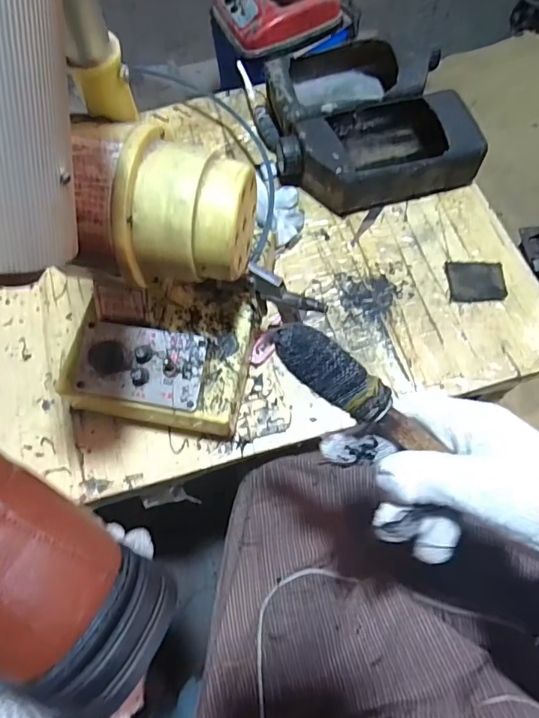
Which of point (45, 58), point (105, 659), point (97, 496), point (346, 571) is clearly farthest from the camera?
point (346, 571)

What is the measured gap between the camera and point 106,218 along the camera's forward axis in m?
0.325

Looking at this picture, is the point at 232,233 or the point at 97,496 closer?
the point at 232,233

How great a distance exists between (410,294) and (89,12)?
1.254 feet

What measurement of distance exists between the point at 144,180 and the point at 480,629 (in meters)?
0.448

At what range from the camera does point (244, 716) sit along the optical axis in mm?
387

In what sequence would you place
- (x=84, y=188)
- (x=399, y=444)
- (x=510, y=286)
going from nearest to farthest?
(x=399, y=444) → (x=84, y=188) → (x=510, y=286)

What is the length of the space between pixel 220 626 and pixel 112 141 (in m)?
0.402

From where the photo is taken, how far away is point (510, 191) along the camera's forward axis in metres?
1.235

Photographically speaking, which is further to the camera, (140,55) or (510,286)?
(140,55)

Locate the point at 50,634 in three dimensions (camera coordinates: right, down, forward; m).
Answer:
(-0.097, 0.122, 0.208)

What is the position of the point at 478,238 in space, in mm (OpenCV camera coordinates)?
(244, -141, 547)

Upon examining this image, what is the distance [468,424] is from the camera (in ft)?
0.882

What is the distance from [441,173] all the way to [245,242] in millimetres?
300

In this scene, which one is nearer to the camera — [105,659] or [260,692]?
[105,659]

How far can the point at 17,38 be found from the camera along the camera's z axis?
18.7 centimetres

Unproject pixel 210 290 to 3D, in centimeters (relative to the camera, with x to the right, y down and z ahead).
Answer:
(-5.9, -6.9, 46.8)

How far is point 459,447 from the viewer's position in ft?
0.875

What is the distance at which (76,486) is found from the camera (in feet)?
1.482

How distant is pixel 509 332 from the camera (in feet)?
1.624

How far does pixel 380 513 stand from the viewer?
275mm

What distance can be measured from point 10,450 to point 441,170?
21.96 inches

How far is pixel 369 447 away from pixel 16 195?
22.3cm
